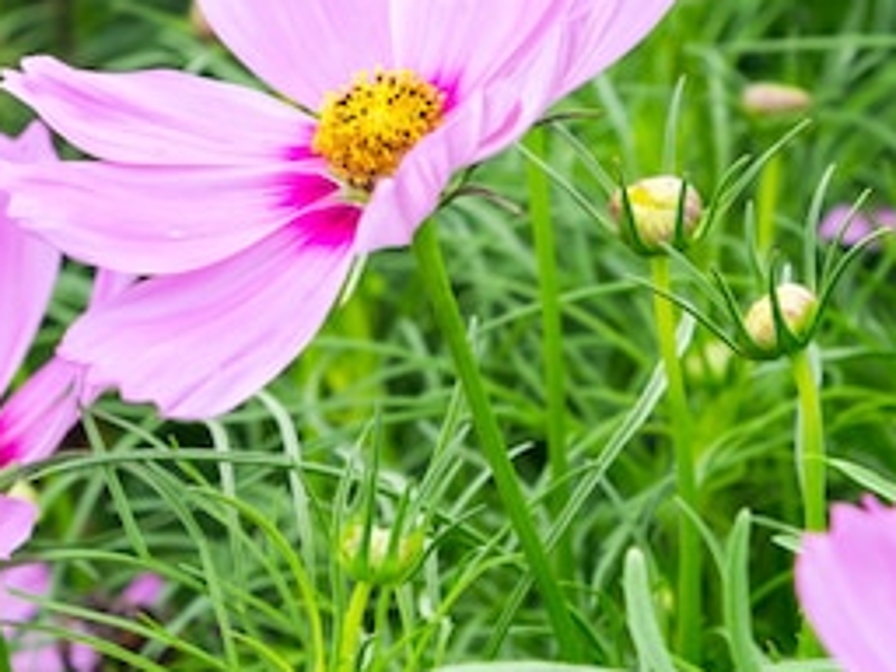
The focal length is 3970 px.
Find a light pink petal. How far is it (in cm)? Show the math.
Location: (162, 117)
Opposite edges: (1, 85), (309, 141)
Size in the image = √((309 − 1)² + (141 − 85)²) = 313 px
Real size ≈ 3.1 cm
Distance from the camera = focal length × real size ÷ size in the image = 3970 × 3.1 ÷ 313 = 39.3 cm
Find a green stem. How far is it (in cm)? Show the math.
Location: (684, 467)
Opposite edges: (663, 257), (694, 656)
Size in the image = √((694 − 663)² + (656 − 257)²) = 400 px
Real size ≈ 3.8 cm
Distance from the camera = focal length × real size ÷ size in the image = 3970 × 3.8 ÷ 400 = 37.7 cm
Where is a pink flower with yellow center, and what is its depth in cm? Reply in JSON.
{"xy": [344, 103], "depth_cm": 39.3}
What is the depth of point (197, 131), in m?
0.394
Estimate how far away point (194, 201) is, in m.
0.386
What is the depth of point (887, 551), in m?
0.328
